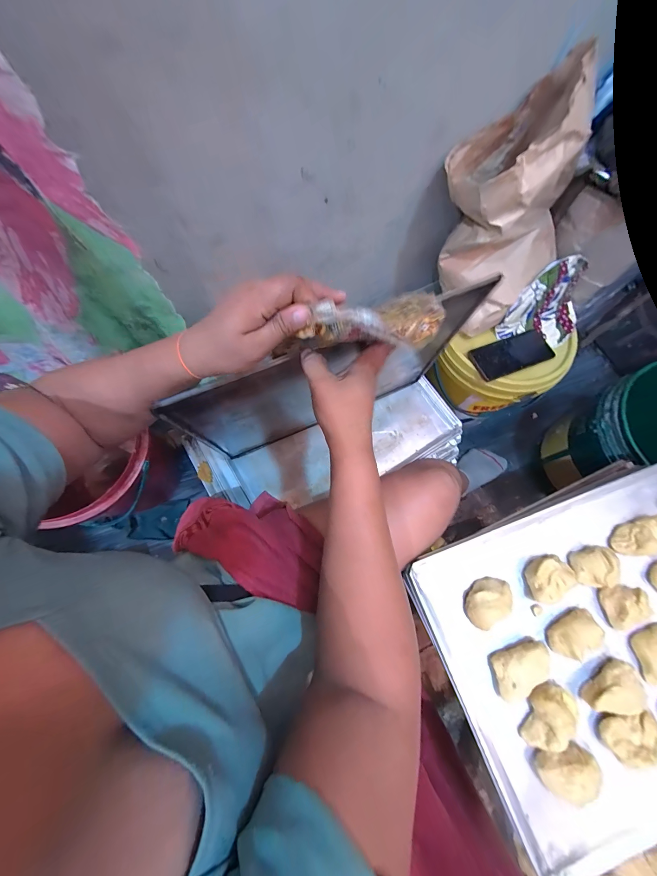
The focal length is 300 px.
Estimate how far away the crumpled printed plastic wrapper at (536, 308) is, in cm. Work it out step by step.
Endpoints: (575, 254), (510, 338)
True size ≈ 20.4 cm
Size in pixels = sqrt((575 - 510)^2 + (338 - 254)^2) = 106 px
Distance = focal length * true size / size in pixels = 300 * 20.4 / 106 = 57.7 cm
